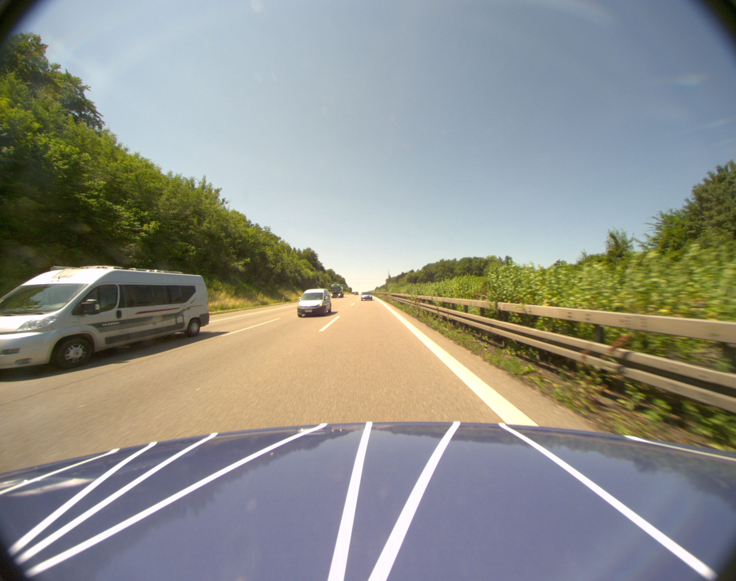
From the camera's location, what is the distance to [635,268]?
24532mm

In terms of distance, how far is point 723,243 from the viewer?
1825 centimetres

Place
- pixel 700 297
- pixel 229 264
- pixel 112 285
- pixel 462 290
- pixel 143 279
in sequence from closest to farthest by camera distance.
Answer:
pixel 700 297 → pixel 112 285 → pixel 143 279 → pixel 462 290 → pixel 229 264

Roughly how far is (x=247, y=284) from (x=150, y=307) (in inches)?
1389

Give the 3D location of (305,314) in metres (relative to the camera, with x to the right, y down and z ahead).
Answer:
(-4.05, 1.31, 16.35)

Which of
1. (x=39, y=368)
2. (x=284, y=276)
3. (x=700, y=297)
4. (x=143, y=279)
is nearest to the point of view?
(x=700, y=297)

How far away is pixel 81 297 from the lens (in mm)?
7284

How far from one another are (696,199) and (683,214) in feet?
5.22

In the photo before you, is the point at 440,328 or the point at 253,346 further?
the point at 440,328

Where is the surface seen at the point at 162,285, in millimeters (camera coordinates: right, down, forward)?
(-6896, -261, 8625)

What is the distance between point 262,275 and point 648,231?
175 ft

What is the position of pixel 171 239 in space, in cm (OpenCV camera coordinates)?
(-2378, -642, 3107)

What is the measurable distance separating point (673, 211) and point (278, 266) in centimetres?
5783

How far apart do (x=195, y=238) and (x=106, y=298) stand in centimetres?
3118

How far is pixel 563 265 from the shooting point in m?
37.0

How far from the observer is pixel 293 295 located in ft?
187

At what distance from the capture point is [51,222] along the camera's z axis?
19000 mm

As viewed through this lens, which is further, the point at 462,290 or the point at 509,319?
the point at 462,290

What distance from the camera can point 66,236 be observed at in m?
18.6

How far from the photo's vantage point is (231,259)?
39.6m

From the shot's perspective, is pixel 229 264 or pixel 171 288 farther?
pixel 229 264

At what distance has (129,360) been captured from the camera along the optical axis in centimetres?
714

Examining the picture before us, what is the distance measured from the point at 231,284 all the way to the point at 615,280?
41002mm
